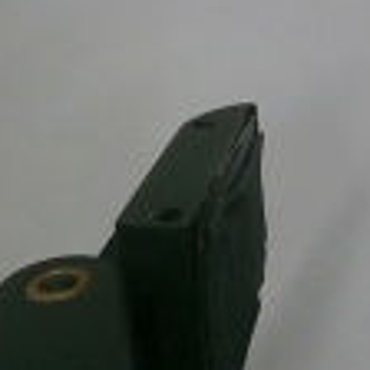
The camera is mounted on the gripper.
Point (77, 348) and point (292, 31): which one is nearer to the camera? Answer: point (77, 348)
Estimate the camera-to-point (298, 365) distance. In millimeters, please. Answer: about 153 mm
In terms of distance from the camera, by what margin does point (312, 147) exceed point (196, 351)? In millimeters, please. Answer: about 84 mm
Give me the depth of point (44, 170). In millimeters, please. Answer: about 167 mm
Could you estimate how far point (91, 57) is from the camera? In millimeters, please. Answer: about 174 mm
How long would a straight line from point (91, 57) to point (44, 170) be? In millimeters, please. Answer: about 28 mm
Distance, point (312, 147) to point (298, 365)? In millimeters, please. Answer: about 50 mm
